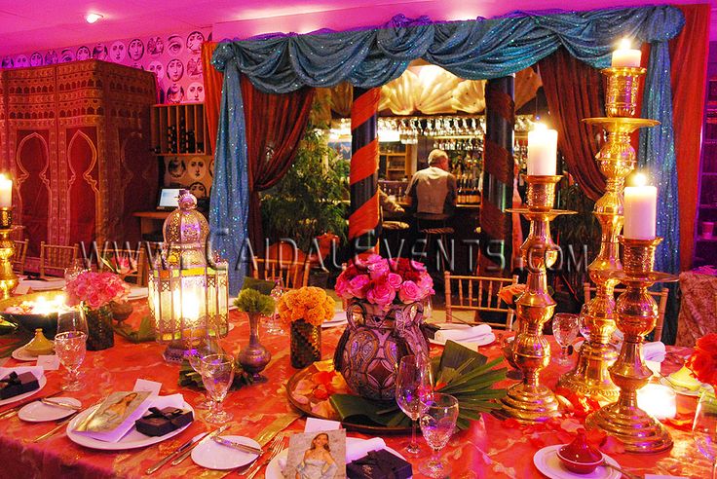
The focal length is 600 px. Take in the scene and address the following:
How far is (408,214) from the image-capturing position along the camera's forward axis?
714cm

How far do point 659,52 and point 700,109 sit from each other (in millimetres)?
488

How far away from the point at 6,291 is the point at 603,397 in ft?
8.05

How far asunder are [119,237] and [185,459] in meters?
5.24

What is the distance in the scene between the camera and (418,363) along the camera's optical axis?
141 centimetres

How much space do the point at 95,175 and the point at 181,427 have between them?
202 inches

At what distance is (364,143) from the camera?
520 cm

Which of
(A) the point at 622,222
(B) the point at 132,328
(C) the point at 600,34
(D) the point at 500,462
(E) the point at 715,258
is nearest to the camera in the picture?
(D) the point at 500,462

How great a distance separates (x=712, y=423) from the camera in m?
1.32

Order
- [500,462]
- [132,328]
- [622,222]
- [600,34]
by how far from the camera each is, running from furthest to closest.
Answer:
[600,34], [132,328], [622,222], [500,462]

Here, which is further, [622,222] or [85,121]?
[85,121]

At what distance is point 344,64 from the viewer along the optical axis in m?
4.87

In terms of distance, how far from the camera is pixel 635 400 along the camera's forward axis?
1506mm

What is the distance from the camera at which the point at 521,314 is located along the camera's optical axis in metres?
1.65

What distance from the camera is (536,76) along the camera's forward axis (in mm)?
7141

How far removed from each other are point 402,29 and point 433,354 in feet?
10.7

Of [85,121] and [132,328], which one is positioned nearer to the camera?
[132,328]

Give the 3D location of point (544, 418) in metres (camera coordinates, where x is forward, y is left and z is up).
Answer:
(1.58, -0.49, -0.47)

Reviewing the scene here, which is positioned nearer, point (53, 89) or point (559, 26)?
point (559, 26)

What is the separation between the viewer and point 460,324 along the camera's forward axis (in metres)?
2.52

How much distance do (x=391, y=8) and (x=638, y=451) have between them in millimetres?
4172

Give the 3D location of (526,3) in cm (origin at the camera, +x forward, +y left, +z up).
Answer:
(452, -127, 179)

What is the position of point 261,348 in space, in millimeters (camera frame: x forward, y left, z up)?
(1901, 308, -345)
